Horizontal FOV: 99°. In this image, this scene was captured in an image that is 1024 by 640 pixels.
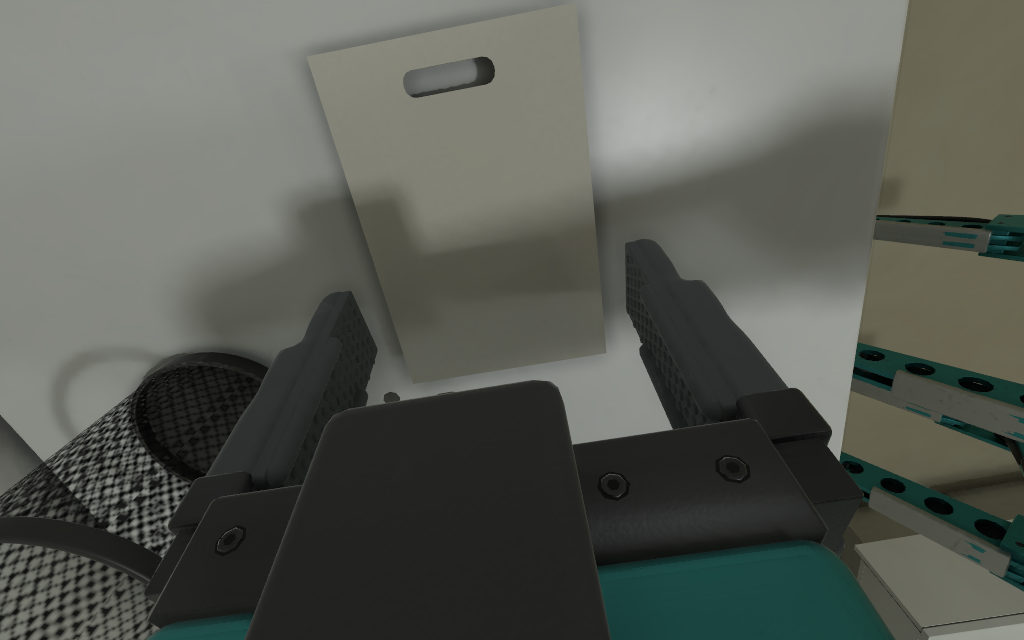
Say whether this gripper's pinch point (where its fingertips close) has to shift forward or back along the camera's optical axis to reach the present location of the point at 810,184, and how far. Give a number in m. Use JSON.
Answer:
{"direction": "forward", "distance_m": 0.019}

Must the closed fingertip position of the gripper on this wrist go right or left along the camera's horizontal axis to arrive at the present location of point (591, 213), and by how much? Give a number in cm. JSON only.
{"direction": "right", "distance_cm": 3.6}

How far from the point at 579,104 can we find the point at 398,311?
10.1cm

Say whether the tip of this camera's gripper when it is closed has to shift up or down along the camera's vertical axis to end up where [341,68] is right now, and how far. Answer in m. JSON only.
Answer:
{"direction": "up", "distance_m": 0.072}

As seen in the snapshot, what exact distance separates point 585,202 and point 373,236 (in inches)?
3.11

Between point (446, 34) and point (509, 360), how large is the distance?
11.9cm

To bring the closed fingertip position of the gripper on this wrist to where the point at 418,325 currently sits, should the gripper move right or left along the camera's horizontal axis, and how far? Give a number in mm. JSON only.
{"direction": "left", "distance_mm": 31}

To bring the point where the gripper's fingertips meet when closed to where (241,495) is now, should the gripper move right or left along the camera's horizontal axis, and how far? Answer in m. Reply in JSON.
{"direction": "left", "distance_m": 0.040}

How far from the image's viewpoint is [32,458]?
23.5 cm

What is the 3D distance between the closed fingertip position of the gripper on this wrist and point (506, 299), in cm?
1.8

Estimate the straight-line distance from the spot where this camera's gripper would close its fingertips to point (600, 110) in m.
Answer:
0.08

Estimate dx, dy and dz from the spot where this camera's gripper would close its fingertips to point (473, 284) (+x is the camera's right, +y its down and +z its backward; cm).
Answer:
(-0.8, -0.6, -1.4)

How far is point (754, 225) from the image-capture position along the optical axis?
18.4 cm

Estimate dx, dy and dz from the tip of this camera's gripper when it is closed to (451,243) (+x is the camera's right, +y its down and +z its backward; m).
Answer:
(-0.016, -0.021, -0.006)

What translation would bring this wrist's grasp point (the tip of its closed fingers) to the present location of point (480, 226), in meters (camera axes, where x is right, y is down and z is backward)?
(-0.005, -0.027, -0.004)

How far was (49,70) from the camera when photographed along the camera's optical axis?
0.502ft

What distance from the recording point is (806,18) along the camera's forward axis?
15.2 cm

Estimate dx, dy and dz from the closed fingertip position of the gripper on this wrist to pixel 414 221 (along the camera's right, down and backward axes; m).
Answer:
(-0.029, -0.029, -0.002)

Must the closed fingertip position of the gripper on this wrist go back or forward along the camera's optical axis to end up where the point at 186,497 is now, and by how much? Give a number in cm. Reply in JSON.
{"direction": "back", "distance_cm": 7.0}

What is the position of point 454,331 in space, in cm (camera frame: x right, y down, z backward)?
(-2.4, 0.5, -18.1)
